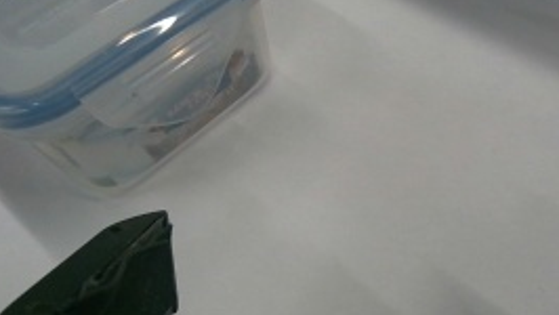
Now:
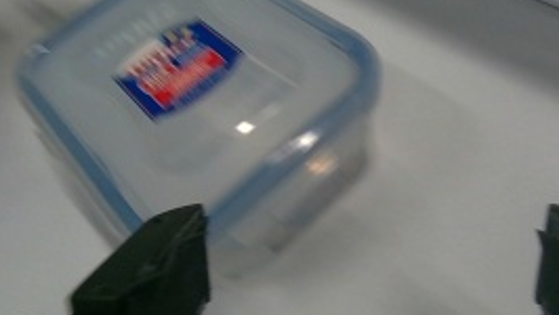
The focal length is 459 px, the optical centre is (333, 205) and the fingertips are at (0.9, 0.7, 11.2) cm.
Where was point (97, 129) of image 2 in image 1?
out of view
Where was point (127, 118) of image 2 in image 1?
out of view
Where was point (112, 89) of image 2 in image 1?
out of view
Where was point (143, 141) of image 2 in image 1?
out of view
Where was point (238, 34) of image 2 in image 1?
out of view
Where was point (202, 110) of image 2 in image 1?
out of view
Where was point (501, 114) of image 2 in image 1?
[396, 35]
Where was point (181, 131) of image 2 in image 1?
[38, 4]
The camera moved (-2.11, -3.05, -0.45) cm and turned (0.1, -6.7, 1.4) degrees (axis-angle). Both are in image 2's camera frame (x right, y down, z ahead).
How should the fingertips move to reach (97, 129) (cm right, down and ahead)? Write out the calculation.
Match in image 1: out of view, so can't triangulate
Depth ≈ 14.4 cm
Right of the camera = (x − centre x) × depth ÷ focal length = (97 − 333) × 14.4 ÷ 459 = -7.4 cm
Down from the camera = (y − centre y) × depth ÷ focal length = (129 − 205) × 14.4 ÷ 459 = -2.4 cm
Offset = (right, down, depth) − fingertips = (-7.4, -2.4, 14.4) − (0.9, 0.7, 11.2) = (-8.3, -3.1, 3.2) cm
Between the fingers? no
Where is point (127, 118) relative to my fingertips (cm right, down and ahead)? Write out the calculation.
Match in image 1: out of view, so can't triangulate
Depth ≈ 14.3 cm
Right of the camera = (x − centre x) × depth ÷ focal length = (127 − 333) × 14.3 ÷ 459 = -6.4 cm
Down from the camera = (y − centre y) × depth ÷ focal length = (118 − 205) × 14.3 ÷ 459 = -2.7 cm
Offset = (right, down, depth) − fingertips = (-6.4, -2.7, 14.3) − (0.9, 0.7, 11.2) = (-7.3, -3.4, 3.1) cm
Between the fingers? no
